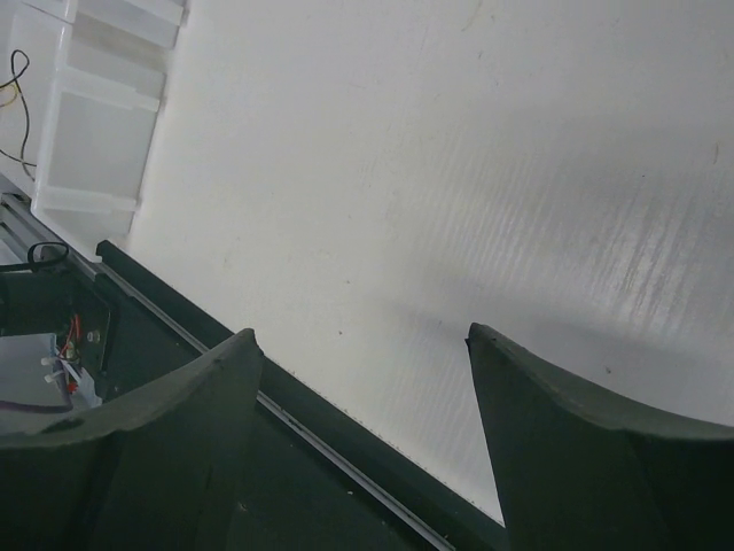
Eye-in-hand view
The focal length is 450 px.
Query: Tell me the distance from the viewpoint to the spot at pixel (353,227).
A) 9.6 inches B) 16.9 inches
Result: A) 9.6 inches
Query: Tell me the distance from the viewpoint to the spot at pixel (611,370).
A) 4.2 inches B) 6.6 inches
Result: B) 6.6 inches
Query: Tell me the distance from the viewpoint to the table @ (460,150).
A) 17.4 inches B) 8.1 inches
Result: B) 8.1 inches
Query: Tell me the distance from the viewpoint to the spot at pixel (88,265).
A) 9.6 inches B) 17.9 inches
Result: B) 17.9 inches
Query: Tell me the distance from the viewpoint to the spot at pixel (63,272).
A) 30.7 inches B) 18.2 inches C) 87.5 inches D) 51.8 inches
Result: B) 18.2 inches
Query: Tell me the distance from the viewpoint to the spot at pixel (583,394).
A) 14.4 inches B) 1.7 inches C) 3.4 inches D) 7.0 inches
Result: C) 3.4 inches
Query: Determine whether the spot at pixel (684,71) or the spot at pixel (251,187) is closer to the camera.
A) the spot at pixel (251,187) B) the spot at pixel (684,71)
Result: B) the spot at pixel (684,71)
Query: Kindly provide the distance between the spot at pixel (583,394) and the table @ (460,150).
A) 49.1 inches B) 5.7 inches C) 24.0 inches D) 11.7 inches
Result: B) 5.7 inches
